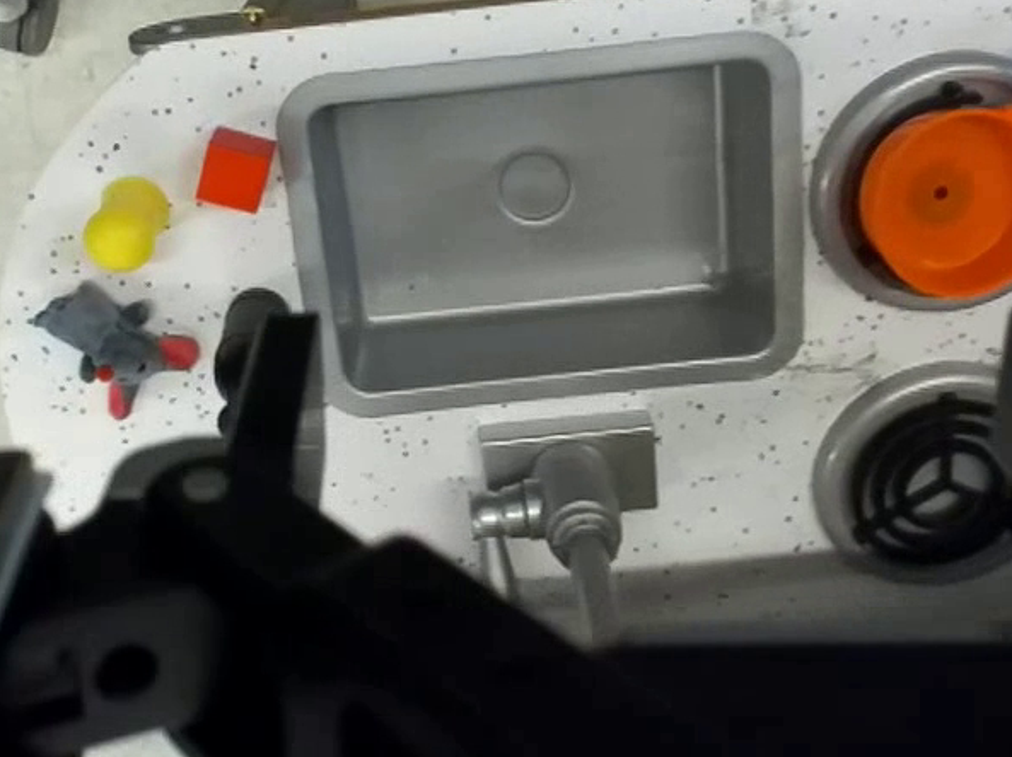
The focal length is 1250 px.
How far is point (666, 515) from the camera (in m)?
0.674
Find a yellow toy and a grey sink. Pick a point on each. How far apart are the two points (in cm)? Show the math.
Yellow toy: pixel (127, 222), depth ≈ 61.0 cm
Grey sink: pixel (541, 72), depth ≈ 60.5 cm
Offset across the image ≈ 21.4 cm
Depth offset = 61.0 - 60.5 = 0.5 cm
Total distance = √(offset across the image² + depth offset²) = √(21.4² + 0.5²) = 21.4 cm
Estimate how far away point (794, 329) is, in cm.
63.8
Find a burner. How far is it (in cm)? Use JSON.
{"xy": [835, 184], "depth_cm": 61.6}
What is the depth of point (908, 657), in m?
0.096
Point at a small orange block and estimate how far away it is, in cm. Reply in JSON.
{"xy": [238, 171], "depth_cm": 57.7}
